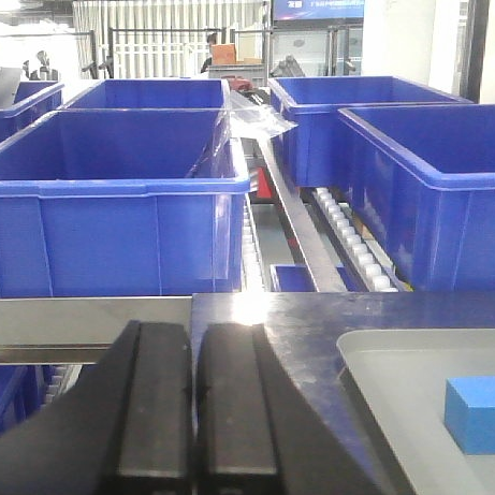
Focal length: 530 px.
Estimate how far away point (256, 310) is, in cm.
55.7
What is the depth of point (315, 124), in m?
1.02
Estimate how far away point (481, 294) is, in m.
0.60
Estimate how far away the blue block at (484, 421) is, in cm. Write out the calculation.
True size ≈ 4.9 cm
Edge pixels: (484, 376), (484, 454)
Apparent size = 454 - 376 = 78 px
Distance from the camera = focal length * true size / apparent size = 530 * 4.9 / 78 = 33.3 cm
